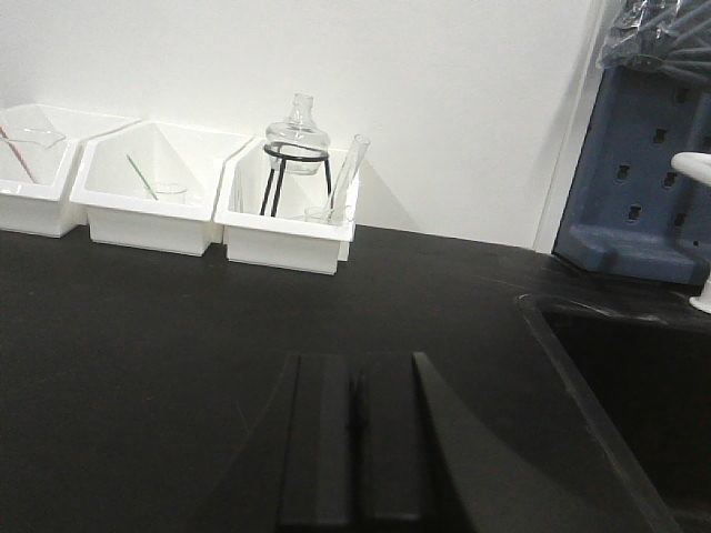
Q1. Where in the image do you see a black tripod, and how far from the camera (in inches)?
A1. (282, 157), 25.9 inches

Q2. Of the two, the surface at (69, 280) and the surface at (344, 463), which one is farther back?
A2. the surface at (69, 280)

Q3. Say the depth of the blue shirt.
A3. not visible

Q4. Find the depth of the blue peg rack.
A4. 32.4 inches

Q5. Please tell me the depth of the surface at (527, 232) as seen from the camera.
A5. 34.9 inches

